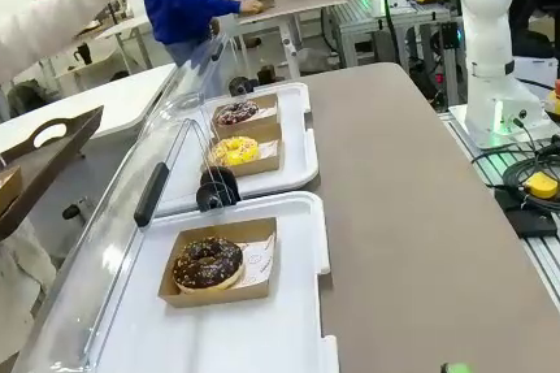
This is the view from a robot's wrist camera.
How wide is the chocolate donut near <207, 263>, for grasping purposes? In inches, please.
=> I'd put it at 3.6 in.
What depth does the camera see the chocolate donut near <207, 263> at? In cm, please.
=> Roughly 58.7 cm.
